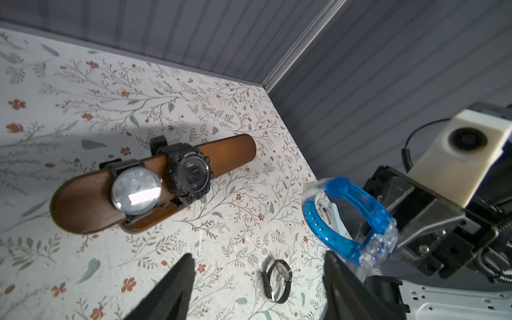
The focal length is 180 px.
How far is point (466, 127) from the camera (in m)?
0.144
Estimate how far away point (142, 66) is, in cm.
43.5
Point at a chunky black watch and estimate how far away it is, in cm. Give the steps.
Pixel: (189, 175)
Opposite edges: (166, 174), (207, 157)
Apparent size = √((207 - 166)² + (174 - 157)²) = 44 px
Physical size ≈ 4.7 cm
Depth = focal length · physical size / apparent size = 180 · 4.7 / 44 = 19.2 cm
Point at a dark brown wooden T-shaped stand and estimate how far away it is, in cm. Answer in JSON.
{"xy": [84, 211], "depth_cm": 13.5}
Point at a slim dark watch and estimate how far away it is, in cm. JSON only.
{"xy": [283, 268], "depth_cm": 38.1}
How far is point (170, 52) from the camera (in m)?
0.511
